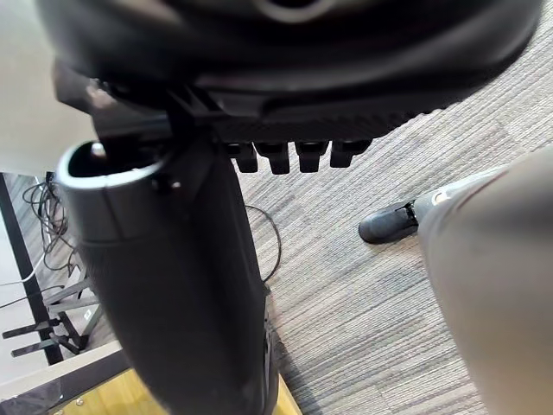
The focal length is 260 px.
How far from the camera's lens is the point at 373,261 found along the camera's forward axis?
0.553 m

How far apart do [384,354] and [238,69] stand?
62.9 centimetres

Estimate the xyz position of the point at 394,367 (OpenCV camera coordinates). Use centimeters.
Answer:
(23.1, 31.8, 53.2)

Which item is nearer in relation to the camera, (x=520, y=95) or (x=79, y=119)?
(x=520, y=95)

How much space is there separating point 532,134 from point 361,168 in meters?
0.299

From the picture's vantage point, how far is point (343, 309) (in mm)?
576

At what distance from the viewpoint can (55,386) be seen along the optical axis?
0.248 meters

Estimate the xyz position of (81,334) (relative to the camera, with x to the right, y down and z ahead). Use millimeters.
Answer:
(-670, 411, 874)

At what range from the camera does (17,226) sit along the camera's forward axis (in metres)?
1.120

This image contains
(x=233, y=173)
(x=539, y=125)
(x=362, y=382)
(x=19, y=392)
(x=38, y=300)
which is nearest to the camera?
(x=233, y=173)

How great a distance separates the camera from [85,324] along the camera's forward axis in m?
0.865

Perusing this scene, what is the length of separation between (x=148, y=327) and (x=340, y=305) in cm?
58.0

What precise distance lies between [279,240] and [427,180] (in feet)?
1.141

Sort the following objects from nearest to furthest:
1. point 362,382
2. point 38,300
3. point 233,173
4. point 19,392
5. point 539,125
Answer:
point 233,173
point 19,392
point 539,125
point 362,382
point 38,300

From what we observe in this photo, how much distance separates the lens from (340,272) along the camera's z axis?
22.88 inches

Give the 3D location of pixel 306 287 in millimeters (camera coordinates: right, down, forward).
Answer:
(59, 178, 613)

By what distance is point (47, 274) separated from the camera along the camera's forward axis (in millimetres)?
1009

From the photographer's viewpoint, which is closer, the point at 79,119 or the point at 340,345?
the point at 340,345

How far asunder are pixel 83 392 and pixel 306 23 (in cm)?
35.9

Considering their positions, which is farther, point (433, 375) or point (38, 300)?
point (38, 300)

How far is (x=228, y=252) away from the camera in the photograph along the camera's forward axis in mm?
58

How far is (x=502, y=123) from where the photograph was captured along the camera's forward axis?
478 millimetres

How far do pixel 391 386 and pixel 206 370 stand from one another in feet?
2.035
